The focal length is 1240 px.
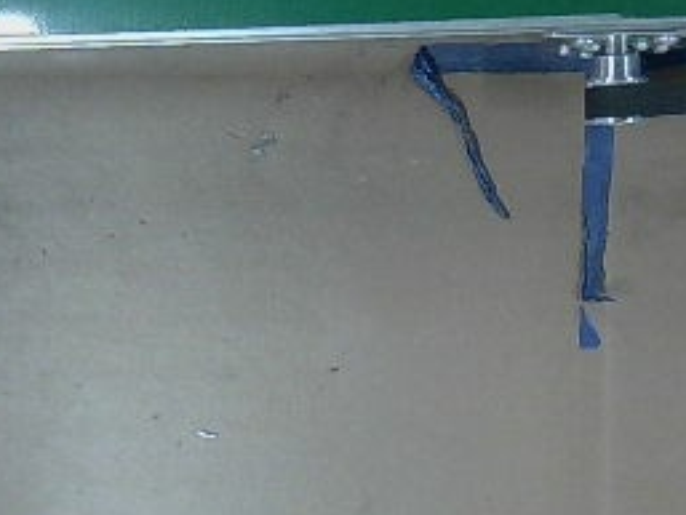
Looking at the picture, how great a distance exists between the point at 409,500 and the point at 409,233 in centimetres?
9.8

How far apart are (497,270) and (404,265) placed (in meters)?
0.033

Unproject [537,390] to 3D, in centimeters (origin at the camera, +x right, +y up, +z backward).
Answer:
(7.0, -4.8, -44.1)

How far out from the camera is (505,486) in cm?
44.5

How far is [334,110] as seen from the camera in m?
0.443

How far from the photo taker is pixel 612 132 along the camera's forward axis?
431mm

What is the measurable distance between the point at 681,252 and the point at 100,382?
0.707ft

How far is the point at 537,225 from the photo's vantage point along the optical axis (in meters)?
0.437

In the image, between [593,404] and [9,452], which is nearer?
[593,404]

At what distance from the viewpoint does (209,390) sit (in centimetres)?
45.6

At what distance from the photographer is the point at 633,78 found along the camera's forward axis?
380mm

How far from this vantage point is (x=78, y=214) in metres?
0.457

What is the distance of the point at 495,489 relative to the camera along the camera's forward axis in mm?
445

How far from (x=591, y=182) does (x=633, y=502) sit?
11.7 cm

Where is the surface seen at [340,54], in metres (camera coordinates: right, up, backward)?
(-0.001, 0.071, -0.442)

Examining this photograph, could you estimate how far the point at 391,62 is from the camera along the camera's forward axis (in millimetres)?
440

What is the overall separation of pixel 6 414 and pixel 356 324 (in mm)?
134

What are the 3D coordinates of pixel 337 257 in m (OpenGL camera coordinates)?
(-0.002, 0.000, -0.447)

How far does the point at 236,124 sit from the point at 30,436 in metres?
0.138
